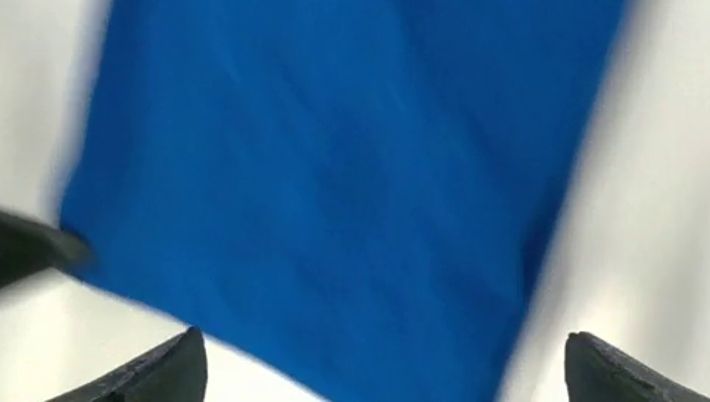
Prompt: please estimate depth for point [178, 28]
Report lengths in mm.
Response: Its depth is about 302 mm.

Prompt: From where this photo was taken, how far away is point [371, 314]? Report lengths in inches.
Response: Approximately 9.8 in.

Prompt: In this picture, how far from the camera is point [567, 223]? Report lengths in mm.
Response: About 218 mm from the camera.

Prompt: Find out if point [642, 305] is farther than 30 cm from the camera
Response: No.

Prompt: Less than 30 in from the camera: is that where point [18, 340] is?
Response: Yes.

